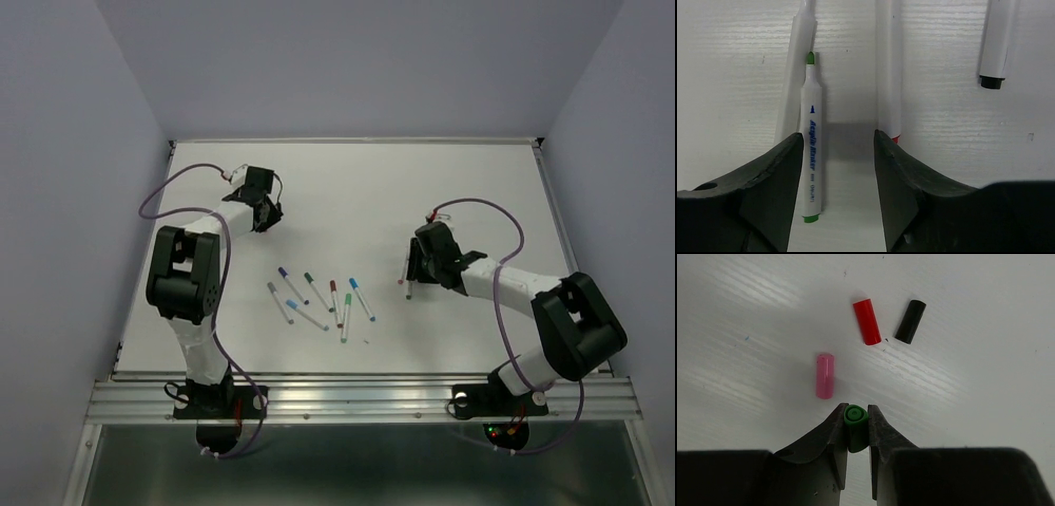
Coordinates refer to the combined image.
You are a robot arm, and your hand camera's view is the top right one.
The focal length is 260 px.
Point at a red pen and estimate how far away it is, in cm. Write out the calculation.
Pixel: (889, 44)
Edge pixels: (876, 44), (902, 43)
Apparent span = sqrt((902 - 876)**2 + (44 - 43)**2) = 26 px
Actual span ~ 1.5 cm
Distance from the camera = focal length * actual span / apparent span = 260 * 1.5 / 26 = 15.0 cm
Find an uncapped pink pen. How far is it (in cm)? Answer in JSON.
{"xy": [796, 70], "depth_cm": 15.8}
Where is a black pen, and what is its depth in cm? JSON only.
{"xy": [1002, 11], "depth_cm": 13.4}
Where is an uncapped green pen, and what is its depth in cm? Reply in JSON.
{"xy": [811, 142], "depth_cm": 16.2}
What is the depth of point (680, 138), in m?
0.184
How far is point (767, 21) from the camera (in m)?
0.156
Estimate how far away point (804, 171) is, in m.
0.164
